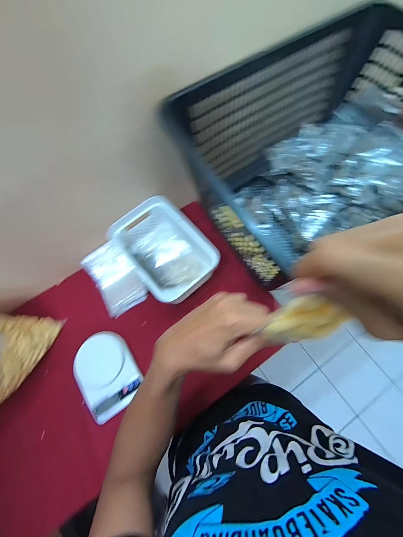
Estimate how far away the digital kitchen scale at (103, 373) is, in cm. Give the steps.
Edges: (88, 337), (124, 409)
Physical span ≈ 19.3 cm
Span in pixels = sqrt((124 - 88)^2 + (409 - 337)^2) = 80 px
Focal length ≈ 210 px
Distance from the camera = focal length * physical span / span in pixels = 210 * 19.3 / 80 = 50.7 cm
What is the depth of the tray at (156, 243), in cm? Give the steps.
Edges: (133, 209), (198, 288)
Physical span ≈ 26.8 cm
Span in pixels = sqrt((198 - 133)^2 + (288 - 209)^2) = 102 px
Distance from the camera = focal length * physical span / span in pixels = 210 * 26.8 / 102 = 55.2 cm
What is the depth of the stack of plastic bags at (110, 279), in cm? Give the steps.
Edges: (97, 248), (131, 308)
Physical span ≈ 18.9 cm
Span in pixels = sqrt((131 - 97)^2 + (308 - 248)^2) = 69 px
Distance from the camera = focal length * physical span / span in pixels = 210 * 18.9 / 69 = 57.5 cm
